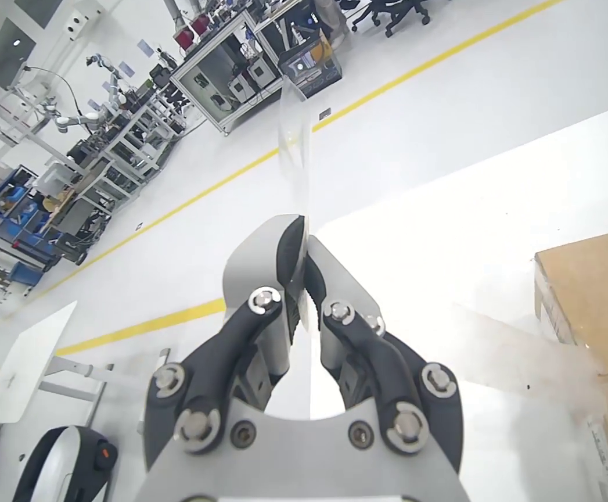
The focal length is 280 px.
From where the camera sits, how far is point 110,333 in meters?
2.486

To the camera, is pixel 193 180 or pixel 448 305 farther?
pixel 193 180

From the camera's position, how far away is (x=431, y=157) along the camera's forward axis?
151.8cm

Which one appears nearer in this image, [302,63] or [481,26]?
[481,26]

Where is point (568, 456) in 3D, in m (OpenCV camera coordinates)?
(0.278, 0.217, 0.266)

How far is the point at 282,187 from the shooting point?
7.219 ft

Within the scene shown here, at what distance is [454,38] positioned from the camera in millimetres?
1993

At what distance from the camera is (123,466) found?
154.2cm

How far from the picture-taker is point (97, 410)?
1.974 metres

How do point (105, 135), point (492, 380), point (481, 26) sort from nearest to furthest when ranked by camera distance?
point (492, 380)
point (481, 26)
point (105, 135)

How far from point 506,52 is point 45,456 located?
3625 millimetres

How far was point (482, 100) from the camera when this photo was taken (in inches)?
60.02

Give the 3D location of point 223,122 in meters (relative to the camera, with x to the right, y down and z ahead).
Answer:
(-1.071, -1.708, 3.614)

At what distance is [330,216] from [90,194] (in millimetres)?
5028

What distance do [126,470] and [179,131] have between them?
540.2cm

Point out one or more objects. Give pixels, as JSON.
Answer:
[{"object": "clear tape strip", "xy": [292, 161]}]

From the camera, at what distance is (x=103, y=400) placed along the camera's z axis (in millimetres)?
1996

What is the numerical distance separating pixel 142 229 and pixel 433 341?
3881 millimetres
